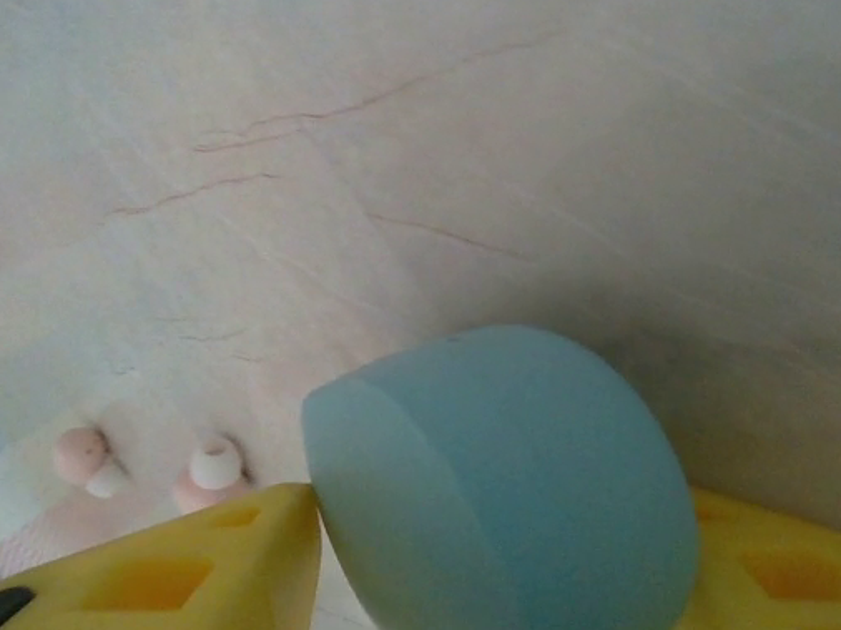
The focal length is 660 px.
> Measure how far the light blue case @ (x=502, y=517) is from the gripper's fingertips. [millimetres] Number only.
37
